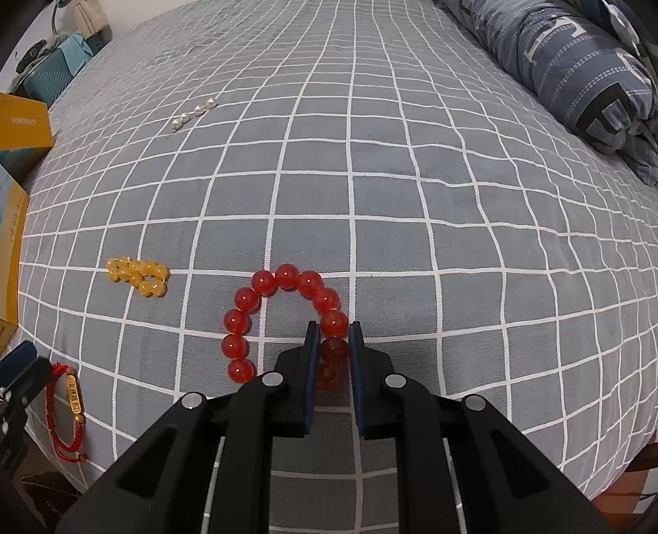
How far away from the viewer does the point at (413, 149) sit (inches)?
Roughly 7.3in.
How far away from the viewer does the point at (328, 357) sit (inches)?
Roughly 4.8in.
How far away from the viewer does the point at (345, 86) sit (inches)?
Roughly 9.1in.
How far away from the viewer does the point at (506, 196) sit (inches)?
Roughly 6.5in.
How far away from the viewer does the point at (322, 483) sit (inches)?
Roughly 3.8in.
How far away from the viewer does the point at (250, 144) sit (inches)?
Roughly 7.4in.
